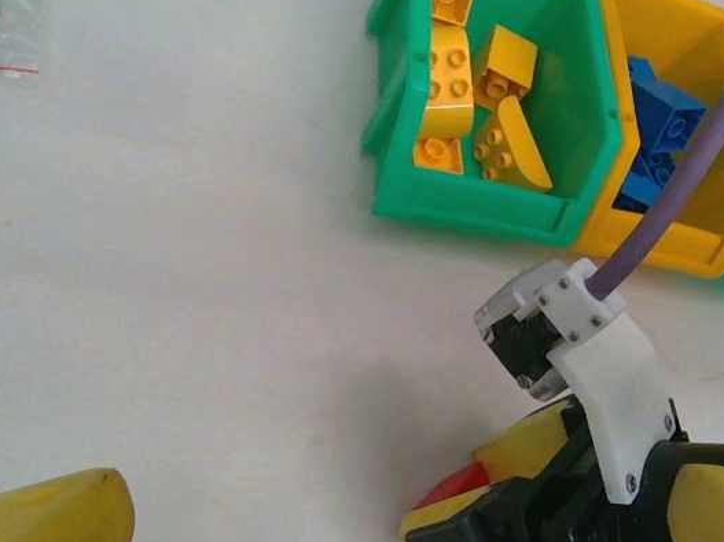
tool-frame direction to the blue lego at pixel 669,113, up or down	up
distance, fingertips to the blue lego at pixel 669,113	13.1 inches
